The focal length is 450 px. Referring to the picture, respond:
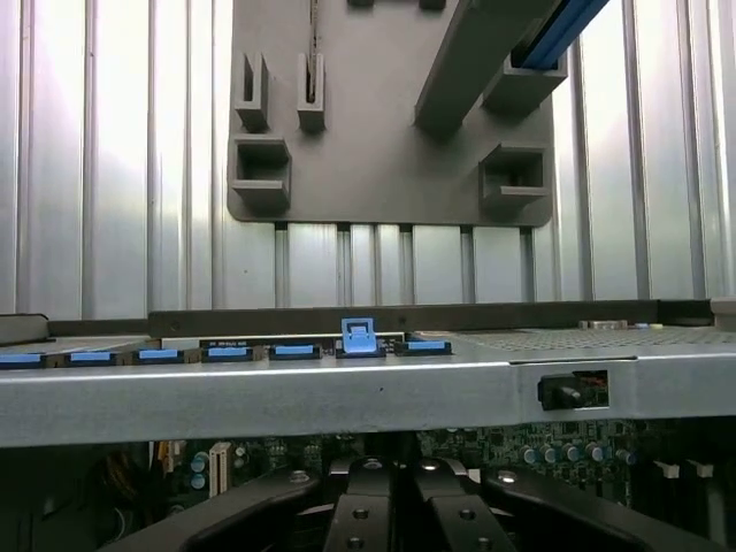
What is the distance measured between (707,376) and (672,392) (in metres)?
0.011

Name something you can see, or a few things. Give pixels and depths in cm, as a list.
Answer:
- tray [380,173]: 29.1 cm

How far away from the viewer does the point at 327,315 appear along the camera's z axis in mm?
273

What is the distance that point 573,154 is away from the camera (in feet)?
0.999

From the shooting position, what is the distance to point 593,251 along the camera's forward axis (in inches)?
11.79

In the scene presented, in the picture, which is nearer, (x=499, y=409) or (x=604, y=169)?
(x=499, y=409)

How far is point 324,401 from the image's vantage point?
4.59 inches

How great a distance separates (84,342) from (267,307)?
0.335 feet

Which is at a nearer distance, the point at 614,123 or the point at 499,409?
the point at 499,409

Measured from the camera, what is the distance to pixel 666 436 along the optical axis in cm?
27.2

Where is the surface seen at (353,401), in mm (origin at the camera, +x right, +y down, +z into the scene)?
(-3, 31, 117)

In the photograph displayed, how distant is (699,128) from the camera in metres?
0.311

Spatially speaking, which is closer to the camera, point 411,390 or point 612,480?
point 411,390

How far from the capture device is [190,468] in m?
0.252

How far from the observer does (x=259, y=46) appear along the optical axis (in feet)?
0.944

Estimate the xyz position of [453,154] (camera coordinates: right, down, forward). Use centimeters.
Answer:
(5.7, -8.3, 29.5)

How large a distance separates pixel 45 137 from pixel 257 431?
0.909ft

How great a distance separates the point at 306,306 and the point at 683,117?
290 millimetres
